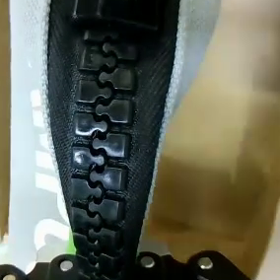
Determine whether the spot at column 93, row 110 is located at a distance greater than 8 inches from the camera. no
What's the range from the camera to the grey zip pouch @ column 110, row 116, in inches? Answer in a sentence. The z-distance from the camera to the grey zip pouch @ column 110, row 116 is 3.3 inches.
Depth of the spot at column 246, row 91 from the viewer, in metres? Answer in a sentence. Seen from the camera, the spot at column 246, row 91 lies at a depth of 0.256 metres.
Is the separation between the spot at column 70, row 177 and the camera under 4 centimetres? no
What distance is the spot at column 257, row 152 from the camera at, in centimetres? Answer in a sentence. From where the picture was taken, the spot at column 257, row 152 is about 26.9 centimetres away.
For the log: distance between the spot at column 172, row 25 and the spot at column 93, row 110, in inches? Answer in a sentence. The Euclidean distance from the spot at column 172, row 25 to the spot at column 93, row 110 measures 1.2 inches.
